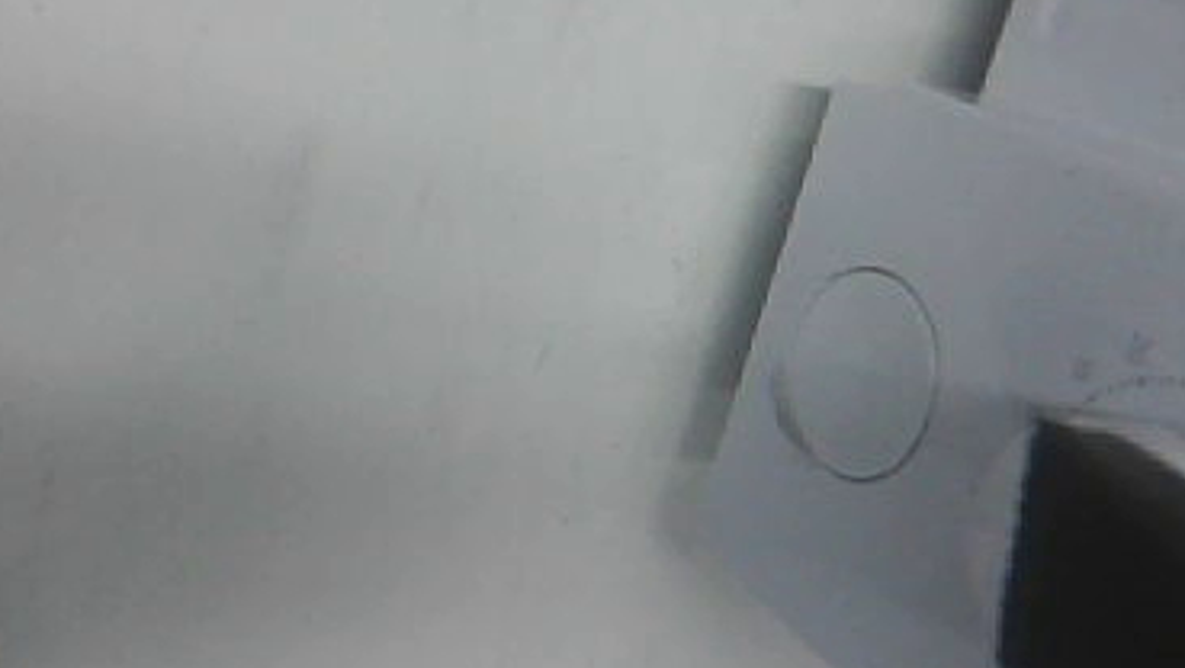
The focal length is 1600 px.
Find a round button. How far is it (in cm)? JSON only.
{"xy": [862, 370], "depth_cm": 27.8}
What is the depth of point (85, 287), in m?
0.257
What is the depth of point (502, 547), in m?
0.308
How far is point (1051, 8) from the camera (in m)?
0.261
